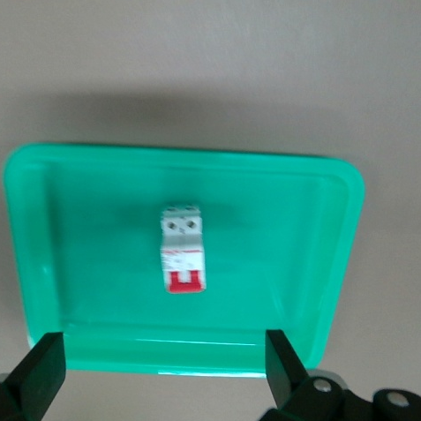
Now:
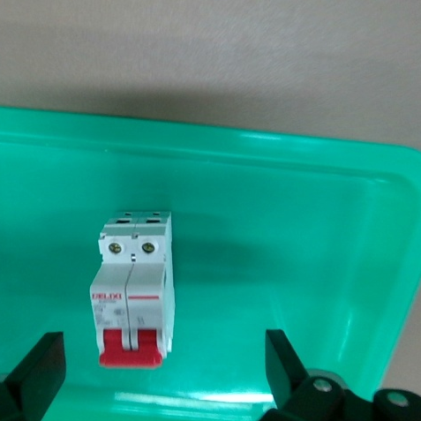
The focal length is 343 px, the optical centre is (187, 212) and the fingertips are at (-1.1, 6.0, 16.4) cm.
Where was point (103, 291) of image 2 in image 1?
[168, 249]
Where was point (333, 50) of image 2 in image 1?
[297, 103]
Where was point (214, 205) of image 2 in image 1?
[226, 197]
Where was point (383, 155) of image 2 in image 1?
[326, 164]
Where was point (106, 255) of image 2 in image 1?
[165, 229]
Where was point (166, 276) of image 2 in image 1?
[202, 241]
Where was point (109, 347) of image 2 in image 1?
[173, 281]
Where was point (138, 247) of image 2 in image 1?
[184, 224]
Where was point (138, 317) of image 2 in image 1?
[189, 263]
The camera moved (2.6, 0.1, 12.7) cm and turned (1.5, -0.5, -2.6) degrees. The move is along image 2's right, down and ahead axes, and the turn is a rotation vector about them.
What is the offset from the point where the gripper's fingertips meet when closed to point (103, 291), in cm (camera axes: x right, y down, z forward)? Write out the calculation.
In image 1: (168, 249)
Lens distortion: small
Corrected for the turn = (168, 249) rotated by (-1.5, 0.5, 2.6) degrees = (169, 257)
Disparity in x = 169 - 103 = 66 px
Pixels from centre = 169 - 187 = -18 px
Depth = (focal length * move right - pixels from centre * move ahead) / disparity = (343 * 2.6 - (-18) * 12.7) / 66 = (891.8 - (-228.6)) / 66 = 1120.4 / 66 = 17.0 cm
Right of the camera = (x - centre x) * depth / focal length = (103 - 187) * 17.0 / 343 = -4.2 cm
Down from the camera = (y - centre y) * depth / focal length = (291 - 212) * 17.0 / 343 = 3.9 cm
From the fingertips = (right, down, depth) - fingertips = (-4.2, 3.9, 17.0) - (-1.1, 6.0, 16.4) = (-3.1, -2.1, 0.6) cm
Between the fingers? no
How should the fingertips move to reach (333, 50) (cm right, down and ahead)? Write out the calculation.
In image 1: (297, 103)
Lens distortion: small
Corrected for the turn = (297, 103) rotated by (-1.5, 0.5, 2.6) degrees = (304, 118)
Disparity in y = 118 - 50 = 68 px
Pixels from centre = 118 - 212 = -94 px
Depth = (focal length * move down - pixels from centre * move ahead) / disparity = (343 * 0.1 - (-94) * 12.7) / 68 = (34.3 - (-1193.8)) / 68 = 1228.1 / 68 = 18.1 cm
Right of the camera = (x - centre x) * depth / focal length = (333 - 187) * 18.1 / 343 = 7.7 cm
Down from the camera = (y - centre y) * depth / focal length = (50 - 212) * 18.1 / 343 = -8.5 cm
From the fingertips = (right, down, depth) - fingertips = (7.7, -8.5, 18.1) - (-1.1, 6.0, 16.4) = (8.8, -14.5, 1.7) cm
Between the fingers? no
